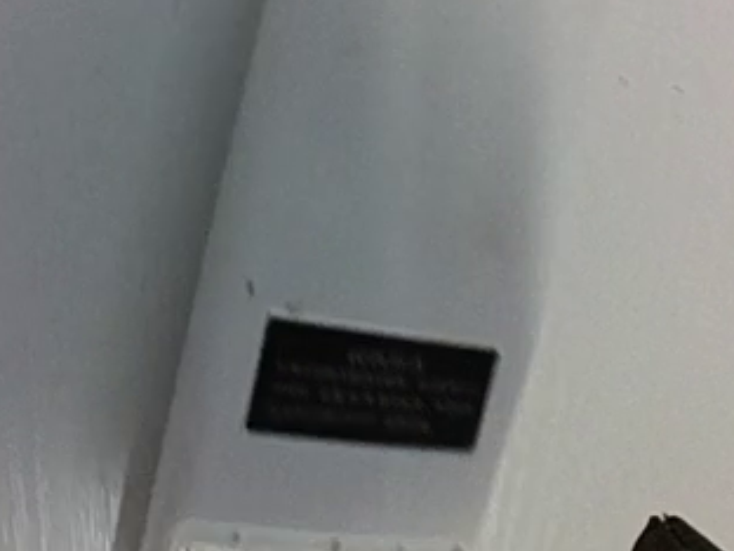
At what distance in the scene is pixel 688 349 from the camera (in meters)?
0.16

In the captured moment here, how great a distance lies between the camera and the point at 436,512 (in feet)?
0.42

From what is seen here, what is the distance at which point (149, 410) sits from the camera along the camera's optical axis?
0.13m

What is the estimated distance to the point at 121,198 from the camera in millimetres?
118

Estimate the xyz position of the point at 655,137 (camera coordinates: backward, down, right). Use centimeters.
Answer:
(-14.8, -2.5, 5.6)

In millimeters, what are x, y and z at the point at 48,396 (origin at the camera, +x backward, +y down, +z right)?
(-121, 20, -50)

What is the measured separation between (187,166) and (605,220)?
0.256ft

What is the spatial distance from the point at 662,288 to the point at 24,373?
0.12 m

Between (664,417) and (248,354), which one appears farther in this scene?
(664,417)

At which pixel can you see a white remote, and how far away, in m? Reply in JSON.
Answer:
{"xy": [379, 302], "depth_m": 0.117}

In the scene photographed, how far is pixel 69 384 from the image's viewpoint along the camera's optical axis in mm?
122

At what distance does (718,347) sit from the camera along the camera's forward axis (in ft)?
0.54

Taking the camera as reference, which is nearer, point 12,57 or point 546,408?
point 12,57

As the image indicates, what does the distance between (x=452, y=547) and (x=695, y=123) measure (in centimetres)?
9.3

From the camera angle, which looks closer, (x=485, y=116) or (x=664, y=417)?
(x=485, y=116)

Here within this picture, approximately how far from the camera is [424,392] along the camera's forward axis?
122 mm

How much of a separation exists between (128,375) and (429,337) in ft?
0.16

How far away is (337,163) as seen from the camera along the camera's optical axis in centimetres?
11.1
